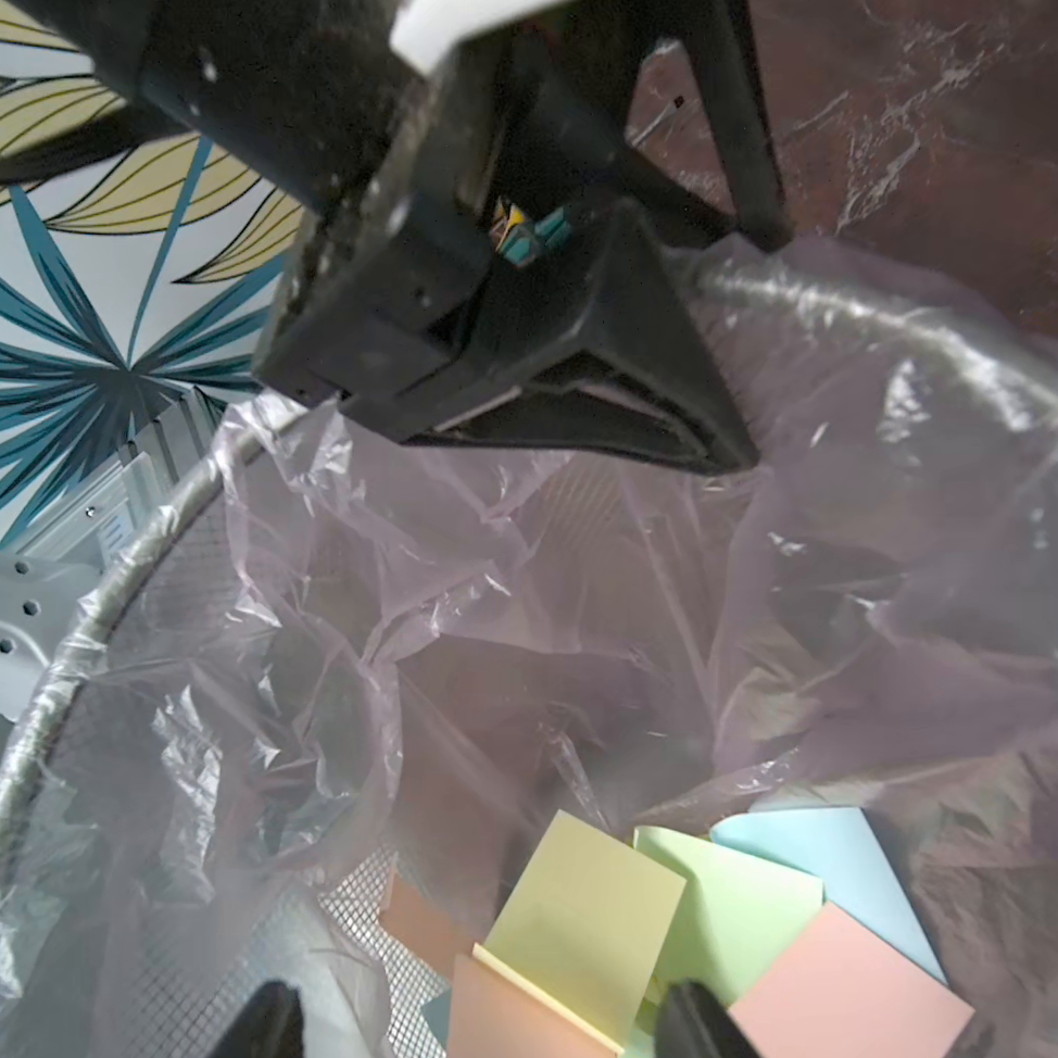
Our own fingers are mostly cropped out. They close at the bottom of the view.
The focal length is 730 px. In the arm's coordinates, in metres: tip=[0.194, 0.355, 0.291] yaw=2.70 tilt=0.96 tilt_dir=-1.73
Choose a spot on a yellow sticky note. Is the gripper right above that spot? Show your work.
Yellow sticky note: pixel (590, 930)
Going straight down, the gripper lands at: (709, 987)
Gap right in the picture ≈ -0.027 m
Gap up in the picture ≈ 0.017 m
Picture right, in the arm's axes = (cos(yaw), sin(yaw)) = (cos(2.70), sin(2.70)) = (-0.904, 0.427)
Picture up, in the arm's axes = (-sin(yaw), cos(yaw)) = (-0.427, -0.904)
Move = gap right × picture right + gap up × picture up = -0.027 × (-0.904, 0.427) + 0.017 × (-0.427, -0.904) = (0.017, -0.027) m
New position = tip + move = (0.194, 0.355) + (0.017, -0.027) = (0.211, 0.328) m
Length of the move = √(0.017² + (-0.027)²) = 0.032 m
Lined up (within 0.02 m)? 0.032 ≥ 0.02, so no
